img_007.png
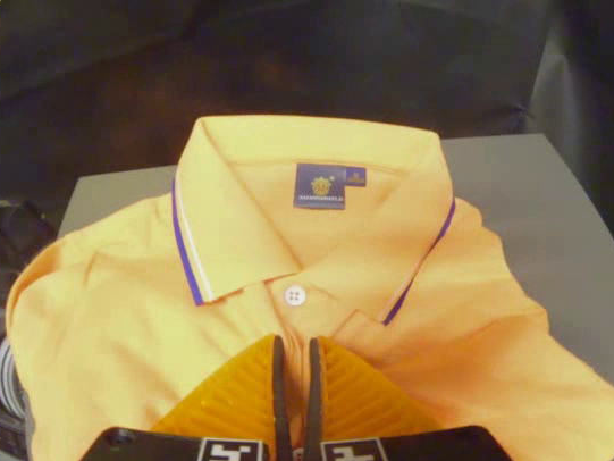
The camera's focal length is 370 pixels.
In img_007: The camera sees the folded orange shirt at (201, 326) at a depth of 0.158 m.
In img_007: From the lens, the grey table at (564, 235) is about 0.177 m away.
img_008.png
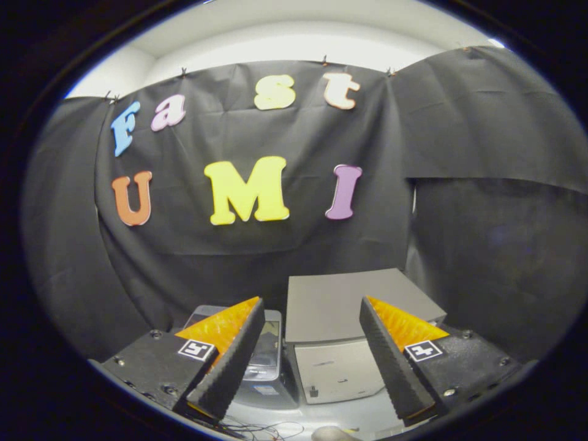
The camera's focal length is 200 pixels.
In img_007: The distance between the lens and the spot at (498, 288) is 0.160 m.
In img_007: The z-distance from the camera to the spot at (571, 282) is 0.160 m.
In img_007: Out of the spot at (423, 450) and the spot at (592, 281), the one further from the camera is the spot at (592, 281).
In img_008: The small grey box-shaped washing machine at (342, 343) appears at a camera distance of 0.351 m.
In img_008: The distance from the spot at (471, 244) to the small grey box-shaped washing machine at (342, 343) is 0.583 m.
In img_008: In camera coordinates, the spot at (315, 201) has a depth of 0.874 m.
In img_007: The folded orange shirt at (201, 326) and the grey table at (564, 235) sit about 0.205 m from each other.
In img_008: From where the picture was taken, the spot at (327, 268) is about 0.962 m away.
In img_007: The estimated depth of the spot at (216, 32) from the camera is 0.422 m.
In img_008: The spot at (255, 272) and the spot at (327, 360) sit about 0.650 m from each other.
